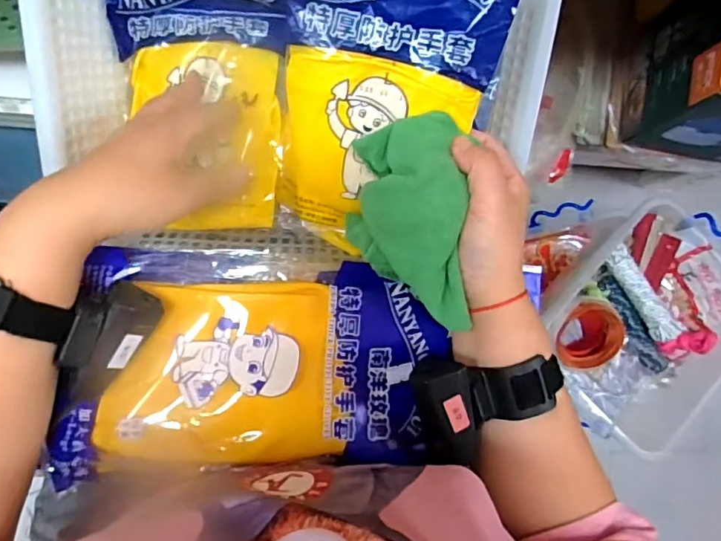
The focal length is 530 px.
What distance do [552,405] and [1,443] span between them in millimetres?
320

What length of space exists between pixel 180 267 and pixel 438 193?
18.8 cm

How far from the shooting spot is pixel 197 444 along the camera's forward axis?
13.84 inches

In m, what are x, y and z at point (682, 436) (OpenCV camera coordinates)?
(0.706, 0.365, 1.175)

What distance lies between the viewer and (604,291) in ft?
2.515

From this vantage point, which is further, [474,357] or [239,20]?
[239,20]

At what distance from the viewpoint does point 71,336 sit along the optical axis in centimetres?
29.0

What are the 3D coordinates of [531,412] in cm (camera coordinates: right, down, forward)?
(11.0, 9.2, 34.4)

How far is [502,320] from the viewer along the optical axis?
0.348 meters

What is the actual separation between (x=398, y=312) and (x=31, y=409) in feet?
0.767

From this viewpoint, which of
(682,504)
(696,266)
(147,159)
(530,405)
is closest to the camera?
(147,159)

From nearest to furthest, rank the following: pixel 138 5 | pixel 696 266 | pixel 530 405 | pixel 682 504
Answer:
pixel 530 405 < pixel 138 5 < pixel 696 266 < pixel 682 504

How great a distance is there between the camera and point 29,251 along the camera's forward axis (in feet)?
0.892

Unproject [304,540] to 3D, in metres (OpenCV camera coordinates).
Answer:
(-0.025, 0.117, 0.230)

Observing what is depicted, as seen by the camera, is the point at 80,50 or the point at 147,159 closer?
the point at 147,159

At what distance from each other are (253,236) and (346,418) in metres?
0.170

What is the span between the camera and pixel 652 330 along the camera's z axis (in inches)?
29.98

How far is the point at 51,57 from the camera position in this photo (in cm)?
34.4

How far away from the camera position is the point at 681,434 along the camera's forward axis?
117.8cm

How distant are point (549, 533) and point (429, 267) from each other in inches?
7.06

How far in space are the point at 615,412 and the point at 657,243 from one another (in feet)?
0.830

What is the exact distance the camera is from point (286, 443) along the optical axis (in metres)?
0.363
